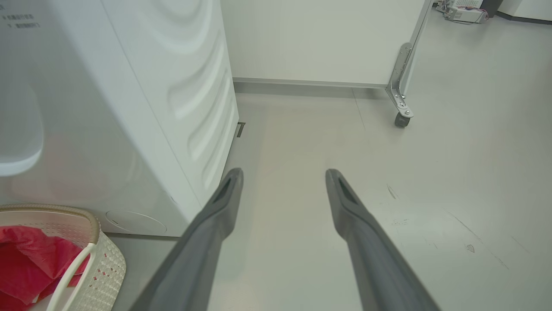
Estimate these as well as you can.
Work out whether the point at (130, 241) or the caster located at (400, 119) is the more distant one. caster located at (400, 119)
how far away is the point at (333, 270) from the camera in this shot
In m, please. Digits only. 0.454
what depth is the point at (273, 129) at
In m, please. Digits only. 0.794
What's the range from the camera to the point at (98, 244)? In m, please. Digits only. 0.345
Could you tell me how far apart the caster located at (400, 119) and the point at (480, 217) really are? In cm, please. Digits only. 39.7
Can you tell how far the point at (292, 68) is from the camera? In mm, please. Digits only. 824
